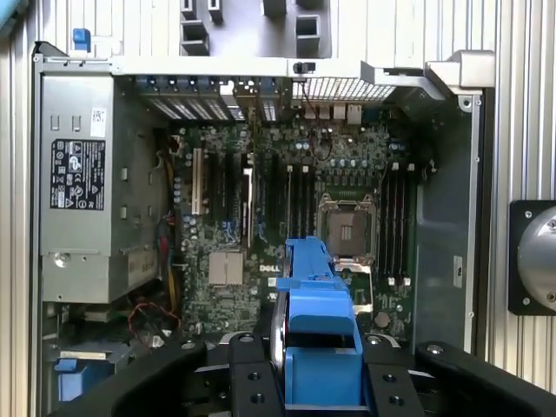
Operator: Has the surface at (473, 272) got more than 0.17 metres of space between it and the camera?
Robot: Yes.
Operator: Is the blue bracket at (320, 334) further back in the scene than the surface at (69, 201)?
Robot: No.
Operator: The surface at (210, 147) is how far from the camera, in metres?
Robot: Around 0.461 metres.
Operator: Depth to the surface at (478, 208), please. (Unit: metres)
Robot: Around 0.326 metres.
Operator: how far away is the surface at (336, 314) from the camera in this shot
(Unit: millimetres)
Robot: Around 106 millimetres.
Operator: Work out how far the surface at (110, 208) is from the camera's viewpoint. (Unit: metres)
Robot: Around 0.315 metres.
